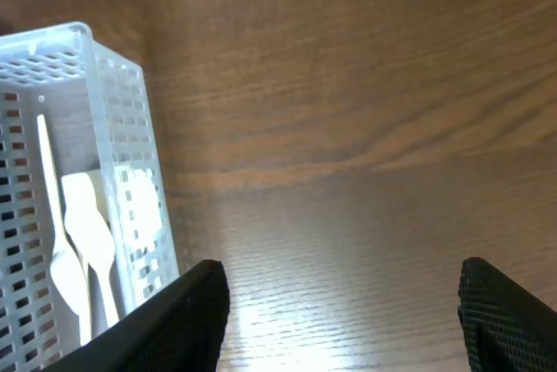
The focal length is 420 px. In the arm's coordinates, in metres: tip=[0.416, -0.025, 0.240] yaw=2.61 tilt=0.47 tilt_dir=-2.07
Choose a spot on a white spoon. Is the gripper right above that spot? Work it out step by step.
White spoon: pixel (86, 224)
Going straight down, the gripper lands at: (342, 194)
Error right in the image ≈ -0.209 m
Error up in the image ≈ -0.024 m
Image right, in the arm's axes = (cos(yaw), sin(yaw)) = (cos(2.61), sin(2.61)) = (-0.862, 0.507)
Image up, in the arm's axes = (-sin(yaw), cos(yaw)) = (-0.507, -0.862)
Move = error right * image right + error up * image up = -0.209 * (-0.862, 0.507) + (-0.024) * (-0.507, -0.862) = (0.192, -0.085) m
Target = tip + move = (0.416, -0.025) + (0.192, -0.085) = (0.608, -0.110) m
Length of the move = sqrt(0.192^2 + (-0.085)^2) = 0.210 m
Lined up (within 0.02 m)? 0.210 >= 0.02, so no
